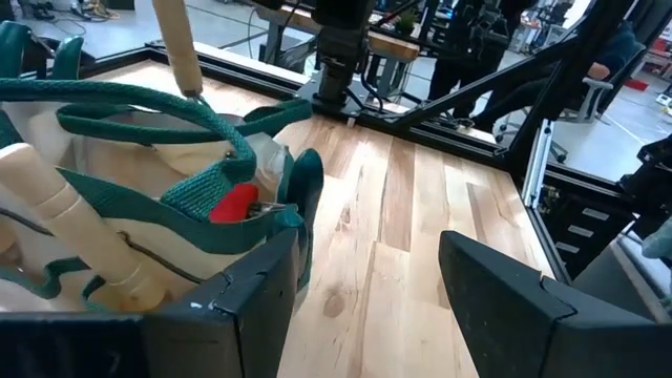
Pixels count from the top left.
Compute the depth of the spot at (112, 72) in camera coordinates.
573 millimetres
Find out if the spot at (458, 159) is farther than 300 millimetres from the camera
yes
Depth reading at the spot at (565, 169)?
673 millimetres
Give the 3D distance separating the spot at (565, 169) and the spot at (218, 282).
773 millimetres
Can you tell how far the spot at (538, 326) is from the camera?
61 millimetres
The spot at (615, 119) closer than 8000 millimetres to the lens?
yes
